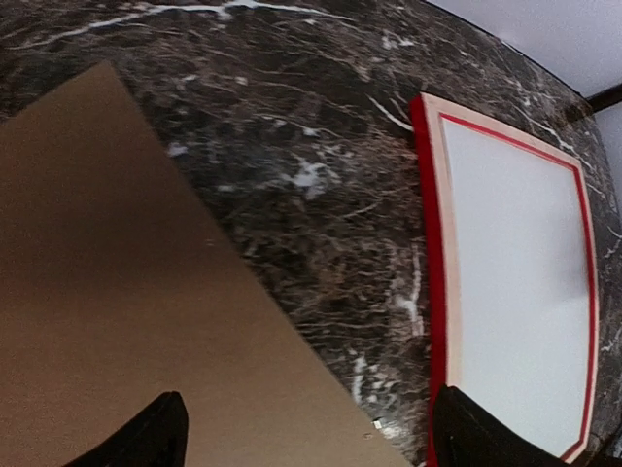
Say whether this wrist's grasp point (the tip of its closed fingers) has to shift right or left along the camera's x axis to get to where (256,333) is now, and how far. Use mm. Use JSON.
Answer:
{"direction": "left", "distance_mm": 30}

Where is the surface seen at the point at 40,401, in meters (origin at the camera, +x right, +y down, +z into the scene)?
(-0.151, 0.096, 0.134)

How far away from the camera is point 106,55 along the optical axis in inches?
7.08

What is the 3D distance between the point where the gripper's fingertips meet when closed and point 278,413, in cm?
10.8

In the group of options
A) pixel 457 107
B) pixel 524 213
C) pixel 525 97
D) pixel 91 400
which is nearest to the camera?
pixel 91 400

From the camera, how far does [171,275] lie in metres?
0.176

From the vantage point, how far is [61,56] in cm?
16.7

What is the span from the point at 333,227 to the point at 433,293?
95 mm

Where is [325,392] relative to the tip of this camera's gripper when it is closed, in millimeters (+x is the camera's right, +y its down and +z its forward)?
(12, 46, 103)

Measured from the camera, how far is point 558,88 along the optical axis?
1.421 ft

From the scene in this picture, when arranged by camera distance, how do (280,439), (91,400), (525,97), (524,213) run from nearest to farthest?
(91,400) → (280,439) → (524,213) → (525,97)

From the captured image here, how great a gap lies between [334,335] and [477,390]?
6.28 inches

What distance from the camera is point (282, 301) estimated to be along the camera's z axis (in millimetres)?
201

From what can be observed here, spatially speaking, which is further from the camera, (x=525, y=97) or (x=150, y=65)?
(x=525, y=97)

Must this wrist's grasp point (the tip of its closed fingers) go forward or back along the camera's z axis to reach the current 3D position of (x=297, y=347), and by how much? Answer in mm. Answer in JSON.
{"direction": "forward", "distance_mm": 103}

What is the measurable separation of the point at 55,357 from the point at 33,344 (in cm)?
1.6

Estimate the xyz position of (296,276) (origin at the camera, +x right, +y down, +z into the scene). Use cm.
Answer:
(-0.4, 2.6, 20.6)

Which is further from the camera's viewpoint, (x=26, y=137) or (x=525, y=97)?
(x=525, y=97)

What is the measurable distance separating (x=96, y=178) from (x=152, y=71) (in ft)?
0.270

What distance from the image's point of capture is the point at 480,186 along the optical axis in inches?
11.16

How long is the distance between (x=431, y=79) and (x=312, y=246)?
214 millimetres

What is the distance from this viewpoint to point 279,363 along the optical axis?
0.189 m

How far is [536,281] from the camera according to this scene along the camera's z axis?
0.304 meters

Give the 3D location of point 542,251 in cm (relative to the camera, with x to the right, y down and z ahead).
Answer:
(27.6, 1.9, 31.6)

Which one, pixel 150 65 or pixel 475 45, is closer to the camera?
pixel 150 65

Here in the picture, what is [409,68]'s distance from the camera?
278 mm

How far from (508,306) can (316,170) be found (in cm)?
23.0
